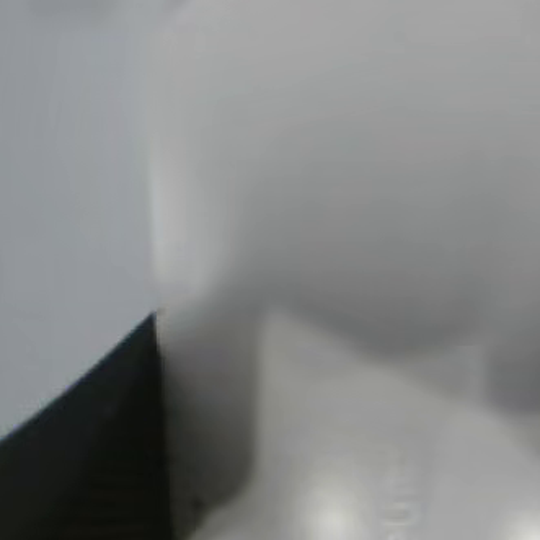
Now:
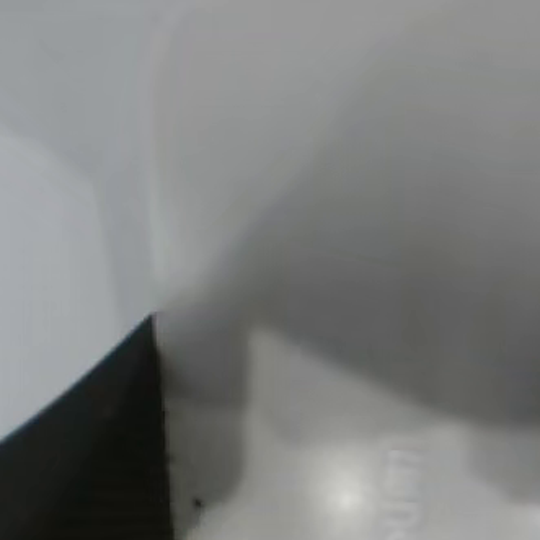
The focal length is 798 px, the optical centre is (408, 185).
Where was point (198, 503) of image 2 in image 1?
moved
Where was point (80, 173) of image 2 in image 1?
out of view
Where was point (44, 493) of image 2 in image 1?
on the gripper
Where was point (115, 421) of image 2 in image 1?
on the gripper
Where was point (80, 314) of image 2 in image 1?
out of view
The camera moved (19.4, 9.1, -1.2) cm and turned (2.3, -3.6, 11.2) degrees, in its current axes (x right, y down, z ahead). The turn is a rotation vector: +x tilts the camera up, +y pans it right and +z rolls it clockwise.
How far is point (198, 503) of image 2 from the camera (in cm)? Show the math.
In image 1: it moved, so can't triangulate
Depth ≈ 10.3 cm
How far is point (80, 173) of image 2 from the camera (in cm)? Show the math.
In image 1: out of view, so can't triangulate
Depth ≈ 15.2 cm
